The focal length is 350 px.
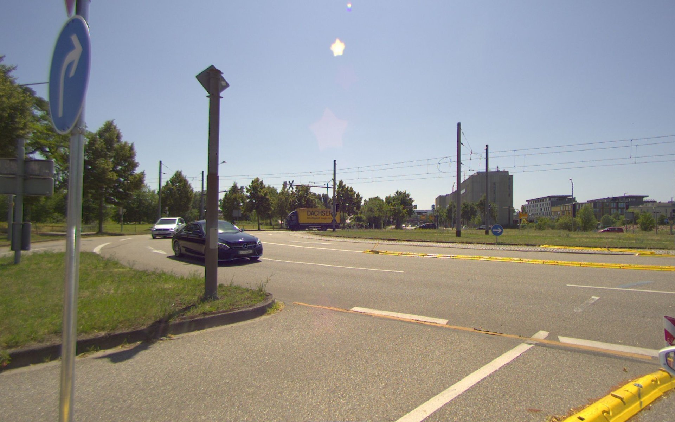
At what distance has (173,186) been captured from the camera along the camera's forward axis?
57.1 m

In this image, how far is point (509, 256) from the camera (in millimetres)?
11969

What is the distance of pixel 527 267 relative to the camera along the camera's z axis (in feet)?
31.9

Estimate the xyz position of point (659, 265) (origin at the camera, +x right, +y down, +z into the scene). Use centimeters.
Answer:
(946, 148, 1025)

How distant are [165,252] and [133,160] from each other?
93.9ft

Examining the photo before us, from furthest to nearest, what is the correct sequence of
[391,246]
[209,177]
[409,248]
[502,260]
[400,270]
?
[391,246]
[409,248]
[502,260]
[400,270]
[209,177]

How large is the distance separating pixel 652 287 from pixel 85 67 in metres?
9.80

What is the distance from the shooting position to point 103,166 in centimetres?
3255

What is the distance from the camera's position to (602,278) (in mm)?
8281

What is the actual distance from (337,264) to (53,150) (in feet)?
117

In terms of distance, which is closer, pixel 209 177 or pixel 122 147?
pixel 209 177

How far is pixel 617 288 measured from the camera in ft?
23.1

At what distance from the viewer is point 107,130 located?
35.2 meters

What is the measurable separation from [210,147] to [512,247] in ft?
47.8

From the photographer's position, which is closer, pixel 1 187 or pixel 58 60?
pixel 58 60

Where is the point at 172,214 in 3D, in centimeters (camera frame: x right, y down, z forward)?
(-2853, 21, 5896)

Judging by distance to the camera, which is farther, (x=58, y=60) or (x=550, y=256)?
(x=550, y=256)

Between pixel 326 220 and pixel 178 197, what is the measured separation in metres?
24.8

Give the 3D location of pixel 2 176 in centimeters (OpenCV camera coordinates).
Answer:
(-941, -99, 966)

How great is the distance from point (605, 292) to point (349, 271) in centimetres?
546

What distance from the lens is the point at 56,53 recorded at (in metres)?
1.88

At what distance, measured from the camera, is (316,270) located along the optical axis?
9.59m

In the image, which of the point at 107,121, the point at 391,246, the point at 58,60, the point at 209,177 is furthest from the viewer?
the point at 107,121
